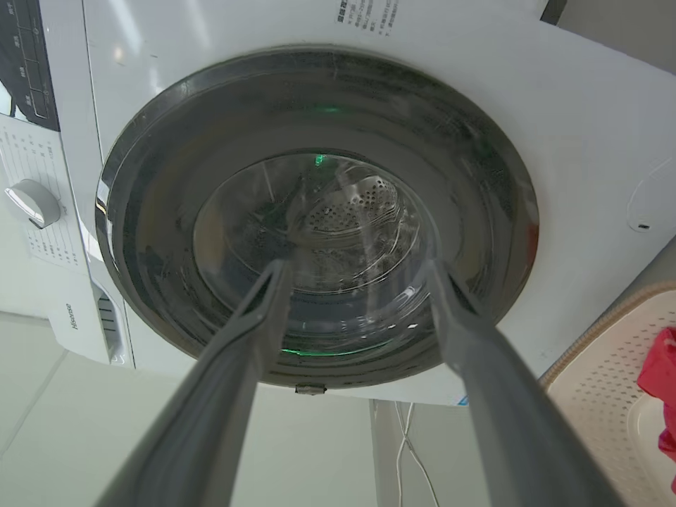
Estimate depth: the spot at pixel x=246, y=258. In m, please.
Around 0.484 m.

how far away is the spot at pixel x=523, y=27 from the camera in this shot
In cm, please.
I'd estimate 29.3 cm.

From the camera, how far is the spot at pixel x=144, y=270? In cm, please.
I'd say 42.3 cm.

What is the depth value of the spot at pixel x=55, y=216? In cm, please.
It's roughly 43.9 cm from the lens.

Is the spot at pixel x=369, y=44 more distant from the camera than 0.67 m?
no

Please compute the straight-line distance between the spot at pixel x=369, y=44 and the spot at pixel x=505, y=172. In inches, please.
About 6.8 in, straight-line.

